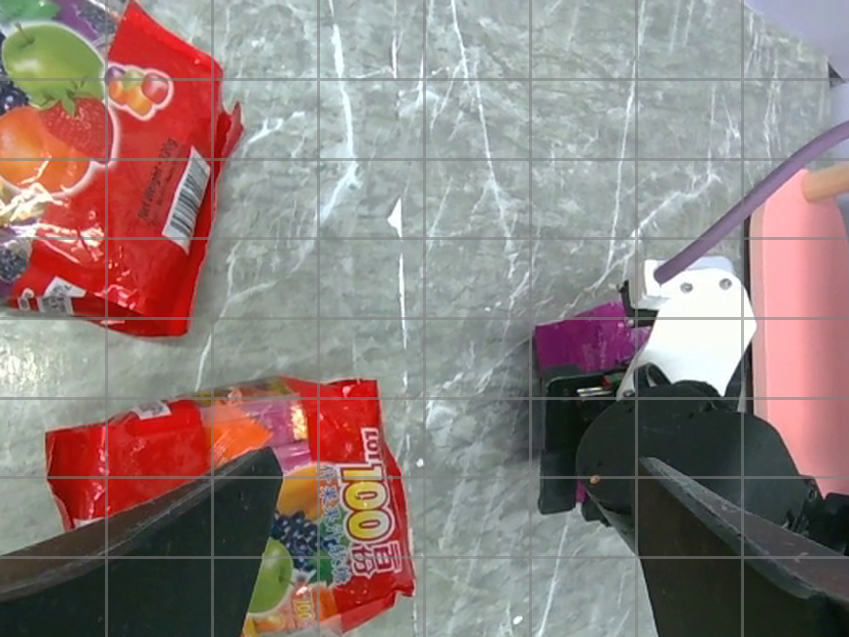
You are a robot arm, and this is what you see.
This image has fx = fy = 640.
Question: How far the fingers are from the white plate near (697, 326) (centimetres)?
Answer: 18.8 cm

